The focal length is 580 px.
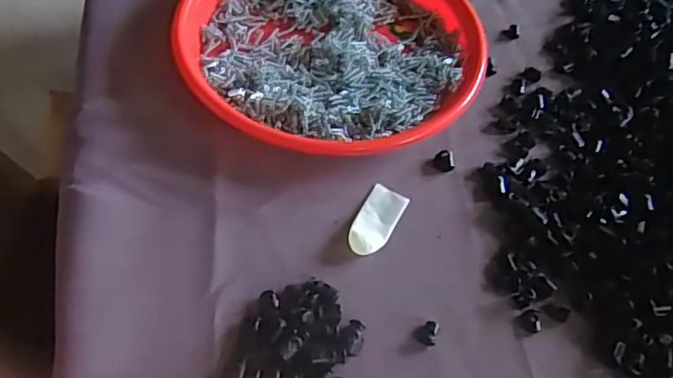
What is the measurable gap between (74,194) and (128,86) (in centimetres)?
9.8

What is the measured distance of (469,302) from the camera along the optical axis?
0.36m

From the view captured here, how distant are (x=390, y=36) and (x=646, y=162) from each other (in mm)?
217

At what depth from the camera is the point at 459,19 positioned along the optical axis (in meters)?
0.47

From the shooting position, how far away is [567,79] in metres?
0.47

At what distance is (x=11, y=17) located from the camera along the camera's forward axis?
185.7 centimetres

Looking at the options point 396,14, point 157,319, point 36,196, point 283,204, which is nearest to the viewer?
point 157,319

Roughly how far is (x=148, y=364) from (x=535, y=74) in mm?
361

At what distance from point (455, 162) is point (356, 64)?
109 millimetres

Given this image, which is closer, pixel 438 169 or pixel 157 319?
pixel 157 319

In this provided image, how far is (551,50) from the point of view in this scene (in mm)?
490

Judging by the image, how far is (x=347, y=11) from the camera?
484 millimetres

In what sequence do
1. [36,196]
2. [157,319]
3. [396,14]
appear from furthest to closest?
1. [36,196]
2. [396,14]
3. [157,319]

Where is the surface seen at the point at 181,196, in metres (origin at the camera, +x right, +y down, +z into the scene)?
(-0.105, 0.005, 0.391)

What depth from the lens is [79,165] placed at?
15.63 inches

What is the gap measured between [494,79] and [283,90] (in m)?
0.17

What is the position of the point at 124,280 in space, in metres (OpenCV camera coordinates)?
(-0.132, 0.057, 0.360)

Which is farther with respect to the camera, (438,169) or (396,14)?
(396,14)

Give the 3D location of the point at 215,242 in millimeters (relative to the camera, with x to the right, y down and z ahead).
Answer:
(-79, 35, 375)

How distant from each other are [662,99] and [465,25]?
0.537 feet

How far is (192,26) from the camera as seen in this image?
45.6 centimetres

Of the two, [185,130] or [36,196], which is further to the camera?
[36,196]

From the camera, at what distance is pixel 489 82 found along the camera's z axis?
0.47m
